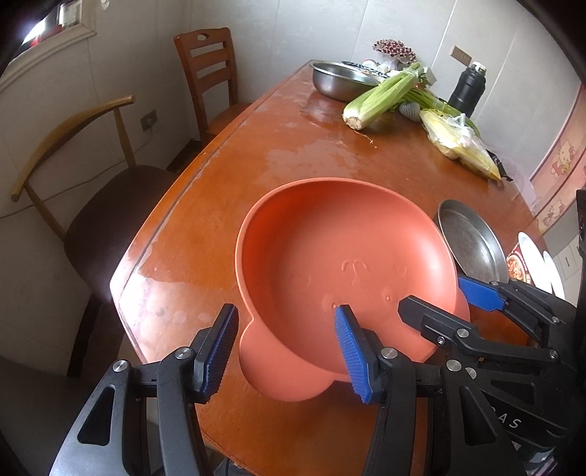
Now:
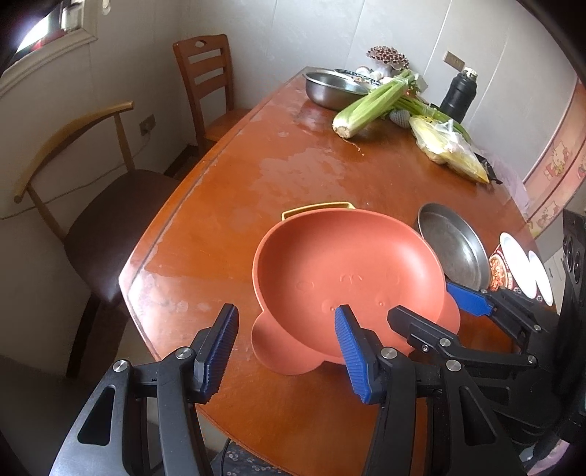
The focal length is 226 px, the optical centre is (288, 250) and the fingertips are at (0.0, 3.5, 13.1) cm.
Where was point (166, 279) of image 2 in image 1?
[162, 285]
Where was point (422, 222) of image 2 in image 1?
[442, 220]
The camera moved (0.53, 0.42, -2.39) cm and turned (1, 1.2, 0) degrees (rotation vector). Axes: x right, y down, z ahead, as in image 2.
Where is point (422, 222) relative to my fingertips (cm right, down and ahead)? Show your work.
In image 1: (442, 220)
Lens distortion: too large to triangulate
Estimated depth ≈ 25.6 cm
Right of the camera ≈ 17.4 cm
Down from the camera ≈ -3.7 cm
Offset = (right, down, depth) - fingertips = (17.4, -3.7, 25.6) - (0.0, 3.5, 13.1) = (17.4, -7.2, 12.5) cm
Would the fingertips close on that exact spot? no
